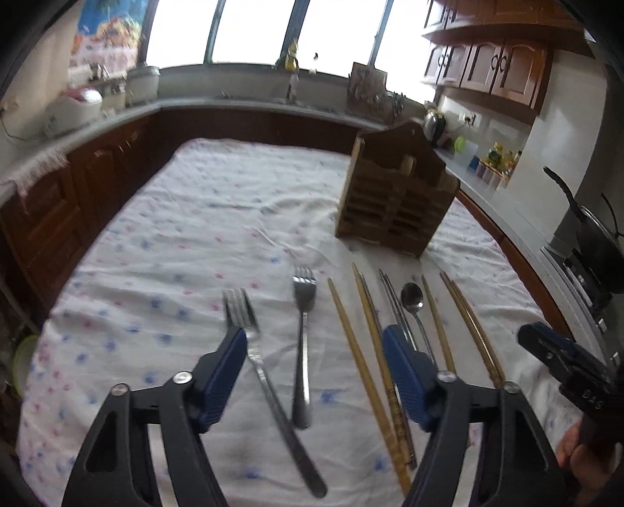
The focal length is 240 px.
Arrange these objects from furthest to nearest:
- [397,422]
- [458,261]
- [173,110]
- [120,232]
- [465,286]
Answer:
[173,110], [458,261], [465,286], [120,232], [397,422]

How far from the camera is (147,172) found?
3.461 feet

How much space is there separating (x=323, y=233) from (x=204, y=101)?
1.32m

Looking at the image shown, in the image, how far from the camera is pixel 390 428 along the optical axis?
168 mm

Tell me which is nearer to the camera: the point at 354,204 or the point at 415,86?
the point at 354,204

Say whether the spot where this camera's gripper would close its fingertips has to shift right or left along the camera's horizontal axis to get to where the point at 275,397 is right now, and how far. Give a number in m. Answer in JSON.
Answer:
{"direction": "left", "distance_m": 0.032}

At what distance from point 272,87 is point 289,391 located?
1.91 m

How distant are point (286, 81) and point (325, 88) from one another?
0.969 ft

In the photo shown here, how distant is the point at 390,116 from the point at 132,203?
1.70 meters

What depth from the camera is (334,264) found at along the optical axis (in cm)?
30.6

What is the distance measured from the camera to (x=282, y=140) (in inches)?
46.98

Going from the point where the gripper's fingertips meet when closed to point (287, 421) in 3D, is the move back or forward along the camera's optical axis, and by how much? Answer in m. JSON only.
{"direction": "forward", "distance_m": 0.029}

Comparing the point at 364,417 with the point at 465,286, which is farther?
the point at 465,286

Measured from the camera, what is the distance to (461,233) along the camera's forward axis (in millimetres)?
486

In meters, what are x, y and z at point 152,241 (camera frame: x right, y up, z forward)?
(-0.214, 0.033, 0.261)

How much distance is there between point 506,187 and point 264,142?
1.26 meters

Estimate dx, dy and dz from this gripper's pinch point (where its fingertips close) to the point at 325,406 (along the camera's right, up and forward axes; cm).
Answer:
(0.8, -8.2, 4.6)

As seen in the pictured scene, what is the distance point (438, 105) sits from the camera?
1559 millimetres

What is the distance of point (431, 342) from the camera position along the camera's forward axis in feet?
0.82

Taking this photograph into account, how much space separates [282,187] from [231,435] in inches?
15.78

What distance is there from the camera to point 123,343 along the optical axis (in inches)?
6.35

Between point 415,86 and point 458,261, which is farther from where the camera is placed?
point 415,86

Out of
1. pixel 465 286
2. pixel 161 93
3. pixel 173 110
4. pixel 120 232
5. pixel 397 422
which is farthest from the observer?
pixel 161 93

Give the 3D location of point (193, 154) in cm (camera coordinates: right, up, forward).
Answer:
(-29.8, 27.4, 48.4)

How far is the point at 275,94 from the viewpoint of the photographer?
1.44 m

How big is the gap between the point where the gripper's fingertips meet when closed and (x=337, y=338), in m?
0.11

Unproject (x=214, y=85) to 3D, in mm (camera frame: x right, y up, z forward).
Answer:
(-783, 1404, 1331)
